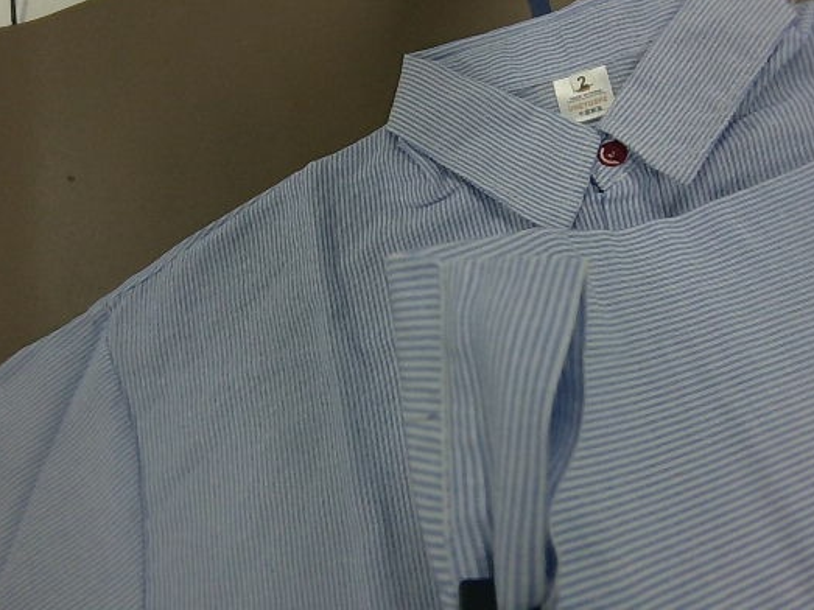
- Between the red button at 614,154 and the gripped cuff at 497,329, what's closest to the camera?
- I'd say the gripped cuff.
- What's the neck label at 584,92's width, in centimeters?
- About 2.7 cm across.
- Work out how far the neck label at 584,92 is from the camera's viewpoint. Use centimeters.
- The neck label at 584,92 sits about 34.3 cm away.
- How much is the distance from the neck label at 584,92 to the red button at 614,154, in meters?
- Estimated: 0.036 m.
